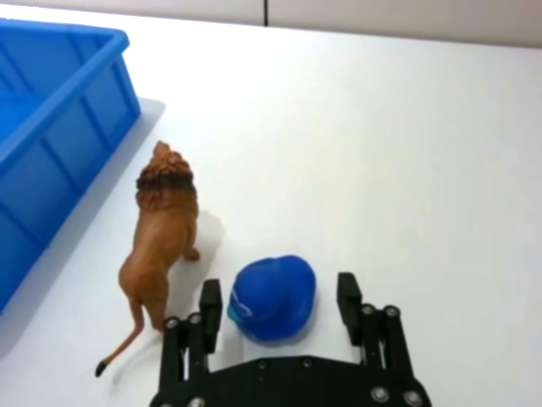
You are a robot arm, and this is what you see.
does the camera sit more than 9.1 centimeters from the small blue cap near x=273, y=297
yes
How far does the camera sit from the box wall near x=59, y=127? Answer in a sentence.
That's 21.4 centimeters.
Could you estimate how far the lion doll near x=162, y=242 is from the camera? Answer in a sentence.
It's about 17.5 centimeters away.
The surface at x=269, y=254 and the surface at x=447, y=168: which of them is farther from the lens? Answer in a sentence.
That would be the surface at x=447, y=168.
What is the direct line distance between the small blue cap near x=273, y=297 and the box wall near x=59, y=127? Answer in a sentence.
I'd say 17.3 centimeters.
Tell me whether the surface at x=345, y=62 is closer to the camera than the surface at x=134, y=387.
no
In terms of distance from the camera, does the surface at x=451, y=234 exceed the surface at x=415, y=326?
yes
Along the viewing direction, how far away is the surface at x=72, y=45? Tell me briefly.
Depth: 27.6 centimeters.
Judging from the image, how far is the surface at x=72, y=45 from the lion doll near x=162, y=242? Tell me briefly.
Close to 21.3 centimeters.
